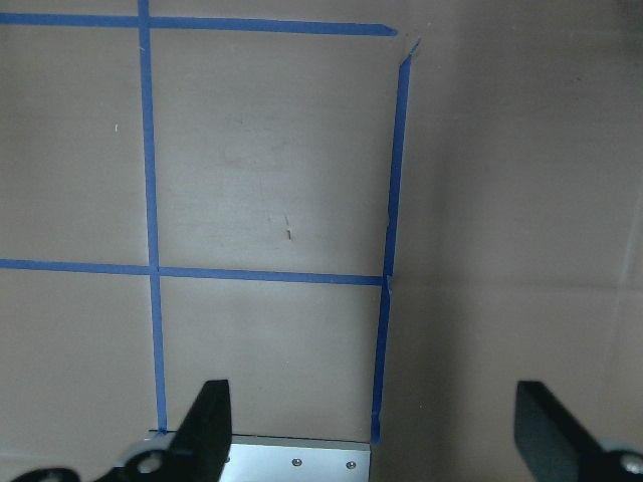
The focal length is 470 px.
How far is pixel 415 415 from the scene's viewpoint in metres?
0.514

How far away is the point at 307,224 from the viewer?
1.522 ft

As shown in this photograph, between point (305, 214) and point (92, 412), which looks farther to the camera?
point (92, 412)

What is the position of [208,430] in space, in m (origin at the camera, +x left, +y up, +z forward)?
(0.028, -0.045, 0.110)

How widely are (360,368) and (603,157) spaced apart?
0.318 meters

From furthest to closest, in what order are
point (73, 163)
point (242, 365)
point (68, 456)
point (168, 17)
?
point (68, 456) → point (242, 365) → point (73, 163) → point (168, 17)

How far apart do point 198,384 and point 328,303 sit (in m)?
0.169

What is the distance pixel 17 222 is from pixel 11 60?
0.504ft

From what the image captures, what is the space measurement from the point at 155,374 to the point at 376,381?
23.9cm

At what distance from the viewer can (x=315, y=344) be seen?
0.495 metres

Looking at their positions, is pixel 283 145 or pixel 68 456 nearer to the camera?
pixel 283 145

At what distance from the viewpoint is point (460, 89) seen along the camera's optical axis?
43.2 centimetres

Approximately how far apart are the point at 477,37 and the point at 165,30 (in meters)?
0.281

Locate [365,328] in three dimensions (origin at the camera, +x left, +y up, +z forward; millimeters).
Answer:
(-37, -93, 490)

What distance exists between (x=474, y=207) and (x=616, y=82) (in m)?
0.168

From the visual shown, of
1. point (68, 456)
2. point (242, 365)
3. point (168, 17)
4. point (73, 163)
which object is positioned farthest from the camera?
point (68, 456)

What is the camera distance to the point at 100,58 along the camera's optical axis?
1.407ft

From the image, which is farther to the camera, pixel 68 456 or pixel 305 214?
pixel 68 456

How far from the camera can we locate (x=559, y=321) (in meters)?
0.486

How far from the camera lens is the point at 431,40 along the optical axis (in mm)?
422

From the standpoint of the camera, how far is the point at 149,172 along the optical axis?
453 mm

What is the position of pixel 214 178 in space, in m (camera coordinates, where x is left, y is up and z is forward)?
(0.112, 0.060, 0.454)

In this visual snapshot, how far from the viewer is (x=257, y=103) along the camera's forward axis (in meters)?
0.437
